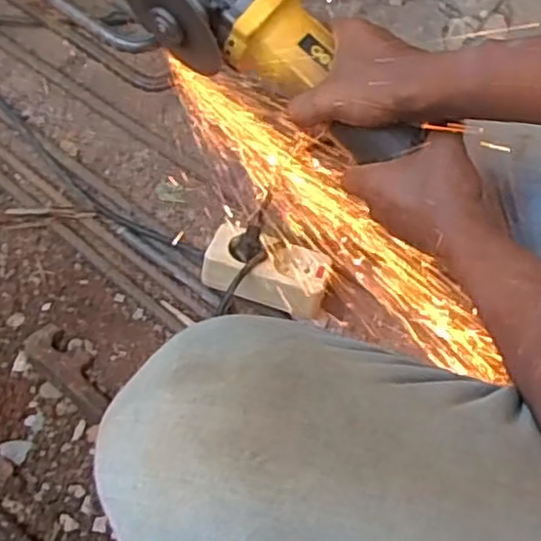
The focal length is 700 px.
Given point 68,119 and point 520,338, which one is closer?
point 520,338

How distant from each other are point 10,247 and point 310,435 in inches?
21.70

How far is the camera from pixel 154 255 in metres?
0.69

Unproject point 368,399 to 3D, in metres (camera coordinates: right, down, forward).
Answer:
(0.035, 0.046, 0.247)

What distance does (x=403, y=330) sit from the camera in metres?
0.64

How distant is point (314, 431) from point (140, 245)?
491mm

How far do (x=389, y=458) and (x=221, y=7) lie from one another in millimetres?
376

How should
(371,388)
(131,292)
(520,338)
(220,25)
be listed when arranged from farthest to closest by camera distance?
1. (131,292)
2. (220,25)
3. (520,338)
4. (371,388)

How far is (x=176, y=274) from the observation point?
2.251 feet

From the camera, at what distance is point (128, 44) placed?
55.0 cm

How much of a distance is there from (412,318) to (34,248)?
37.3cm

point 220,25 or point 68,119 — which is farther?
point 68,119

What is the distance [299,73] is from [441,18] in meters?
0.31

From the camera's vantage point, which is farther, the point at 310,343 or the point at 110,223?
the point at 110,223

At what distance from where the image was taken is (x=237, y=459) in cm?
22.4

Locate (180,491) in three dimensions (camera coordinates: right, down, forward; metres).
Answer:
(-0.028, 0.070, 0.227)

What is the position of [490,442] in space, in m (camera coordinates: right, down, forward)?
(0.085, 0.066, 0.267)

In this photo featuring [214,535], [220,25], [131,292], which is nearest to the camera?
[214,535]

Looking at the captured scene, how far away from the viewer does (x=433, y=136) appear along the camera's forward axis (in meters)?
0.49

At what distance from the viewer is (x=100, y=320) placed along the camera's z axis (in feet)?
2.26

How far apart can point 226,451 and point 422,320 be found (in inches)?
17.23

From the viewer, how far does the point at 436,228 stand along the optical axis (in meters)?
0.45

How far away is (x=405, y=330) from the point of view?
2.097 ft
